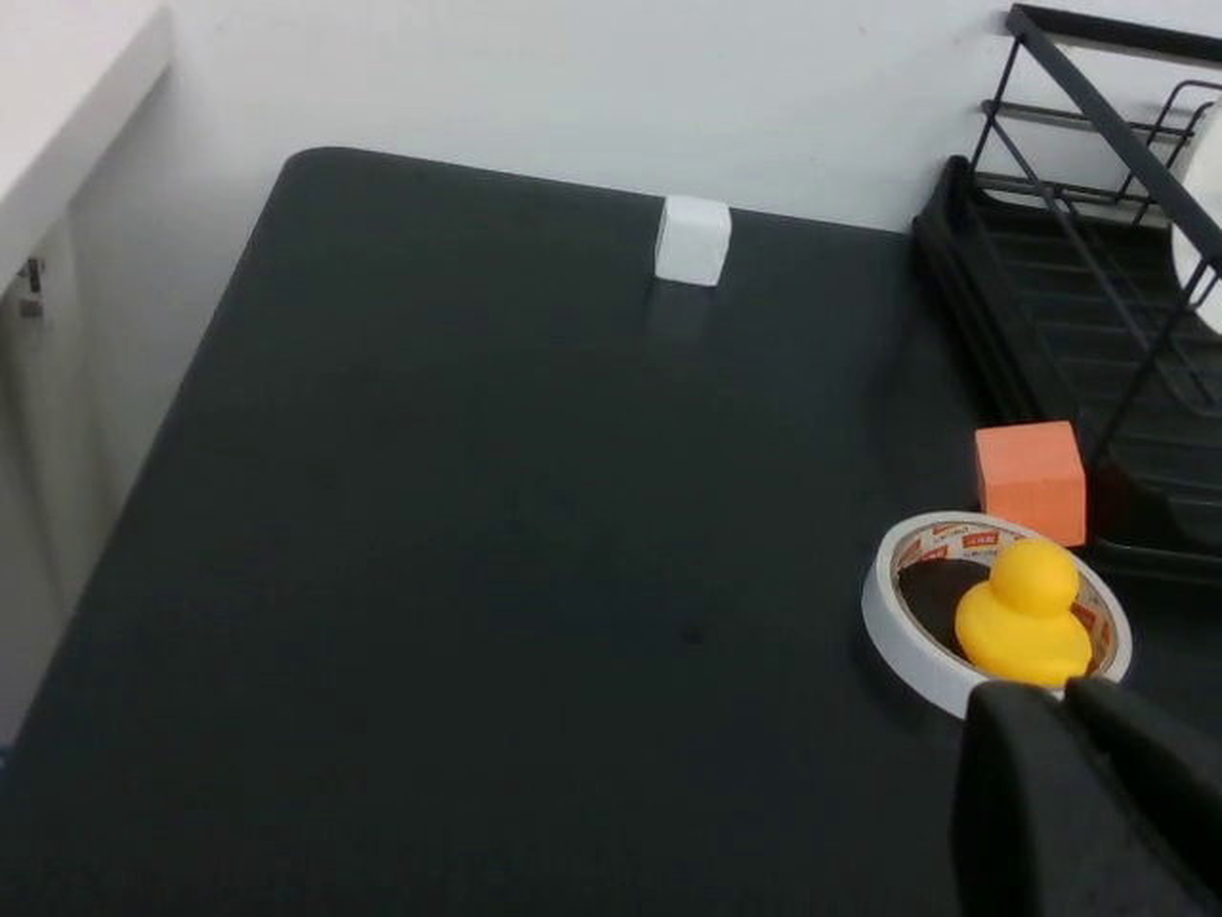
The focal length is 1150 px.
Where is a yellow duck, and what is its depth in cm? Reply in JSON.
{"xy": [1032, 608], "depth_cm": 43.5}
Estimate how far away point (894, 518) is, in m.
0.499
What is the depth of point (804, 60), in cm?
67.7
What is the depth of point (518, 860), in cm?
33.9
